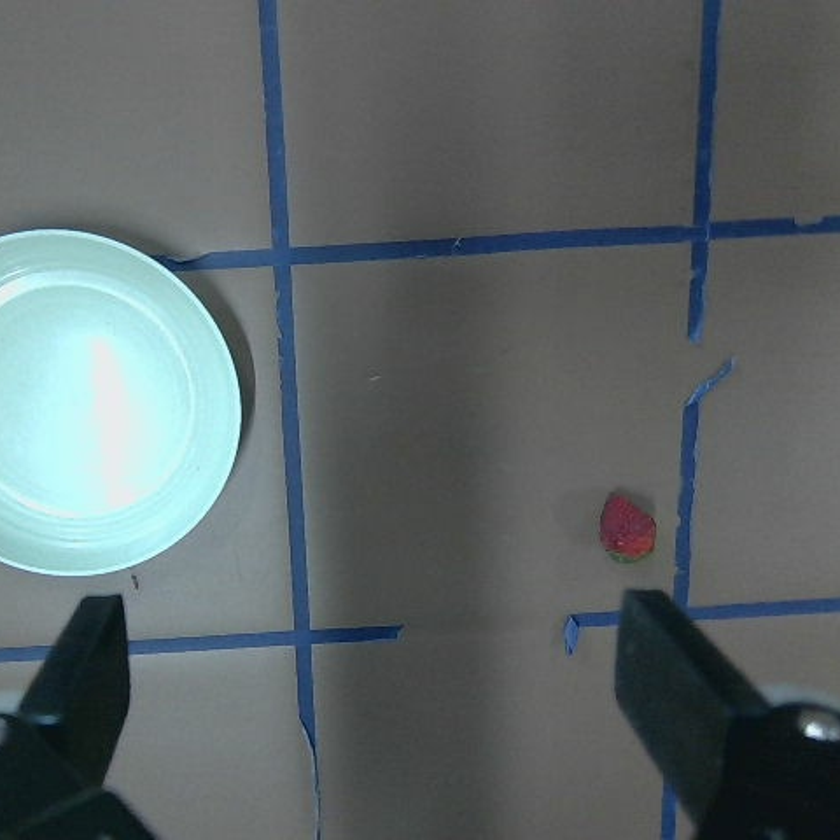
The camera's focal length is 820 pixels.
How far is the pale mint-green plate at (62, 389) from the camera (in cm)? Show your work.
True span ~ 19.8 cm
Opposite edges: (62, 231), (62, 574)
Apparent span = 574 - 231 = 343 px
Depth = focal length * true span / apparent span = 820 * 19.8 / 343 = 47.3 cm
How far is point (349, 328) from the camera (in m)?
0.473
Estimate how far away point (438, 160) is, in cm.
45.4
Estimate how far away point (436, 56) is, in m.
0.442
